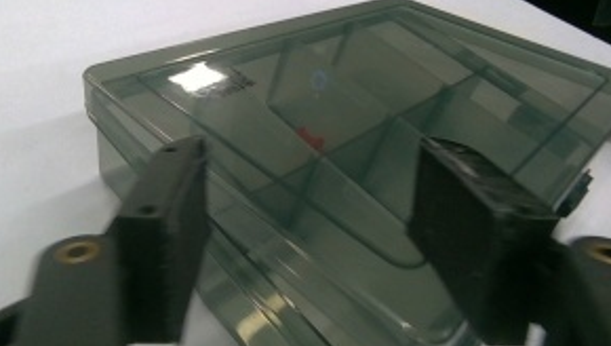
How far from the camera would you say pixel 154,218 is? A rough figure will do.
approximately 0.07 m
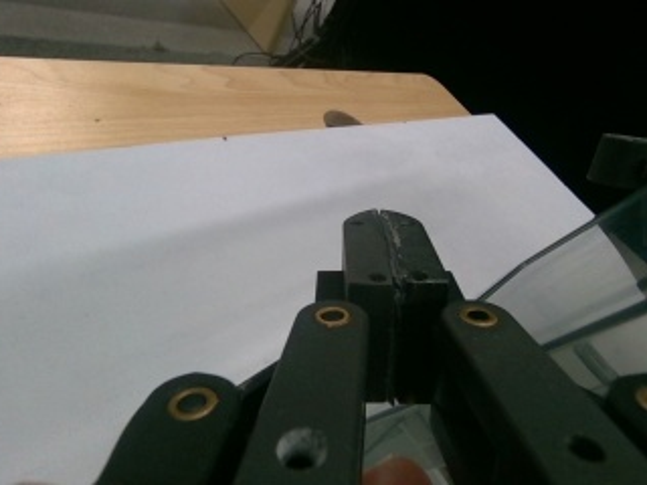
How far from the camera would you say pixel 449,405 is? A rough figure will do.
approximately 0.08 m
